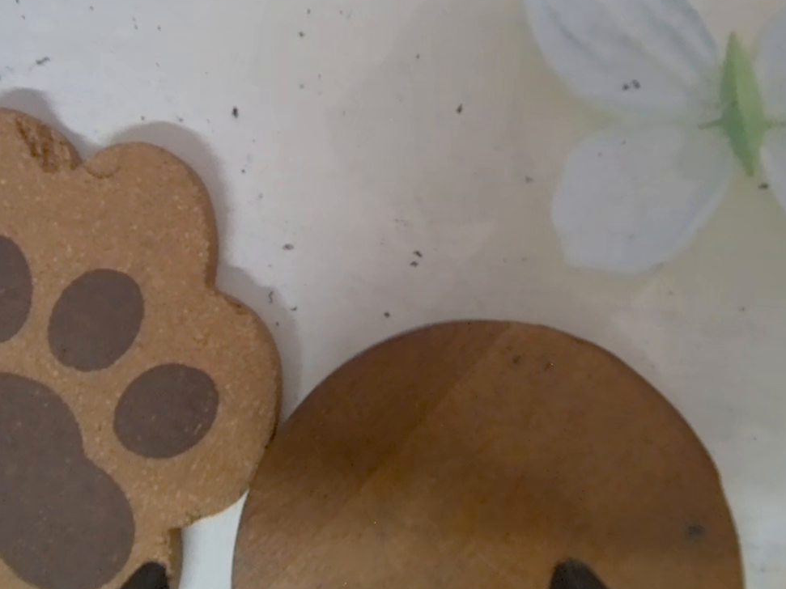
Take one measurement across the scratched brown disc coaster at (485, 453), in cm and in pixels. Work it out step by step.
True size ~ 10.5 cm
Opposite edges: (240, 530), (734, 530)
Size in the image = 734 - 240 = 494 px
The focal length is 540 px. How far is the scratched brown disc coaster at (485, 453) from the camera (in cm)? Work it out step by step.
Distance = focal length * true size / size in the image = 540 * 10.5 / 494 = 11.5 cm
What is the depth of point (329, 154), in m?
0.132
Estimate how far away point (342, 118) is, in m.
0.132
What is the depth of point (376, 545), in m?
0.119
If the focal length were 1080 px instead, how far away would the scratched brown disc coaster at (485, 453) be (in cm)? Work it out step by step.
Distance = focal length * true size / size in the image = 1080 * 10.5 / 494 = 23.0 cm
